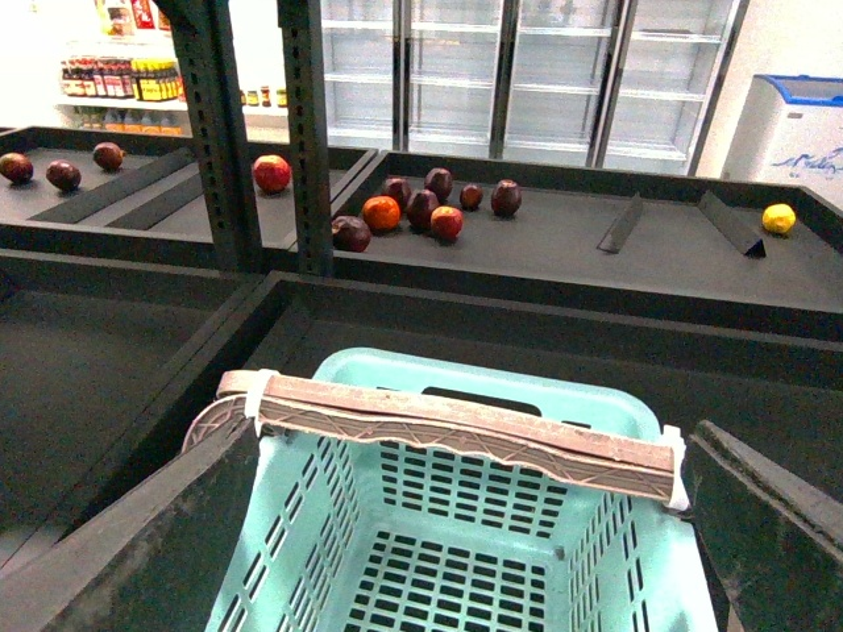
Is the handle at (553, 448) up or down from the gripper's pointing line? Go down.
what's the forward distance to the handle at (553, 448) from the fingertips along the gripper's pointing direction Estimated 112mm.
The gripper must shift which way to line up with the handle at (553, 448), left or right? Right!
